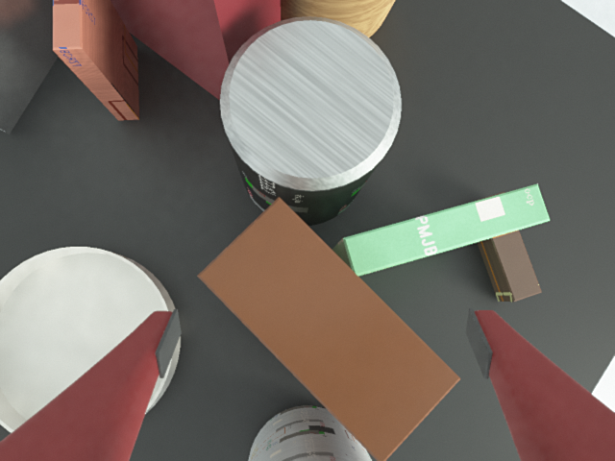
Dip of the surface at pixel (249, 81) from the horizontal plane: 0 deg
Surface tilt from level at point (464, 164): 0 deg
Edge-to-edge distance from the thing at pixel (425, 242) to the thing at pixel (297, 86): 21 mm
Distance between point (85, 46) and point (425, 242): 170 mm
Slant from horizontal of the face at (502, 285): 90 deg
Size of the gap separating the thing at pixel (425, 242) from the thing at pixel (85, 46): 140 mm
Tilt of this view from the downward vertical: 8 deg
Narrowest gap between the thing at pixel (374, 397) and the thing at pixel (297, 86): 9 mm
